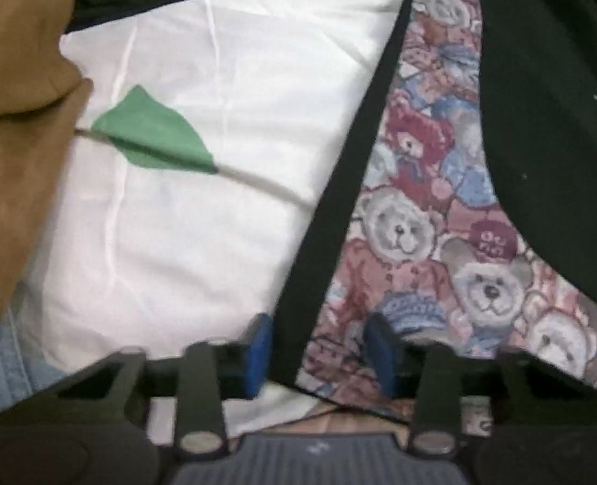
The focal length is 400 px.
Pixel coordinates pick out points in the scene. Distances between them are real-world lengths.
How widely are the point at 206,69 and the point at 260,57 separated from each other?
0.033 metres

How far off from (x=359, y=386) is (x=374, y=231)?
6.8 centimetres

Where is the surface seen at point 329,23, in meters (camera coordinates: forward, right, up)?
(0.243, 0.019, 0.148)

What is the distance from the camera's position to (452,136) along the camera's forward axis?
0.205 meters

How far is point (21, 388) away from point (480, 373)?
0.514 feet

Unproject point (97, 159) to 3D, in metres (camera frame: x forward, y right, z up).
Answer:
(0.194, -0.109, 0.043)

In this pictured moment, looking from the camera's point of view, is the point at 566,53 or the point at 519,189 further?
the point at 566,53

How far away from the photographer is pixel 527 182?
19.6cm

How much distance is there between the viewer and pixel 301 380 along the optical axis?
0.147 m

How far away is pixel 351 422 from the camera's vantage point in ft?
0.476

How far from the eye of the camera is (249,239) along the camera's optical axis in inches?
7.10

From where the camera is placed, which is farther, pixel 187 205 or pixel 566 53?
pixel 566 53

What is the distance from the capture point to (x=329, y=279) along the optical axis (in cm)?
16.5

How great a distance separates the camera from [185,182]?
192 mm

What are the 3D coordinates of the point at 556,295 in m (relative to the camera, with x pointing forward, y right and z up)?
(0.170, 0.128, -0.029)

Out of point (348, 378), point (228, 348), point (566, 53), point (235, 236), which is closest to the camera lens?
point (228, 348)

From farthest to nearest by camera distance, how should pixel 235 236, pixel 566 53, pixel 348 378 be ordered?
pixel 566 53
pixel 235 236
pixel 348 378

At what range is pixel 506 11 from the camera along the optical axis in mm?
258

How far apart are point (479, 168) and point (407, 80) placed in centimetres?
6.9

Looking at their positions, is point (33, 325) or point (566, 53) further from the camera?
point (566, 53)

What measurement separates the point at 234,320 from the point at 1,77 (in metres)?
0.165

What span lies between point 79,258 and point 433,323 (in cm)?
16.5

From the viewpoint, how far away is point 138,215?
185mm
